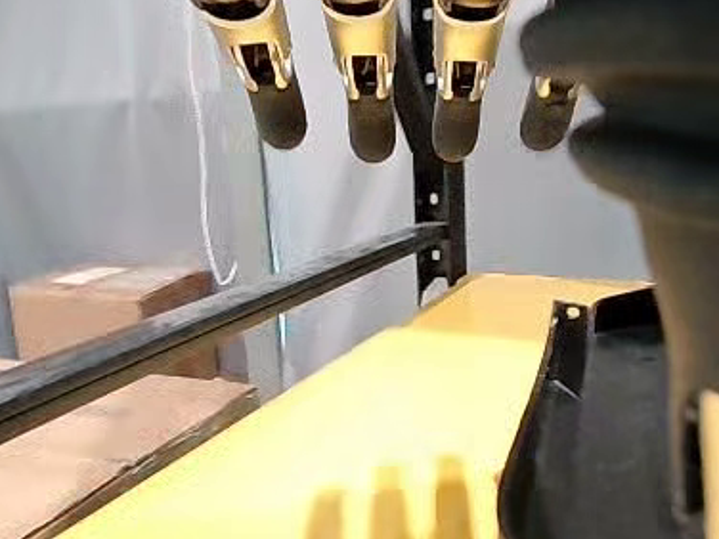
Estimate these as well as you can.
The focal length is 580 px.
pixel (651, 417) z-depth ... 0.25 m.
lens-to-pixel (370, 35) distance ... 0.16 m.
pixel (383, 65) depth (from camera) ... 0.17 m.
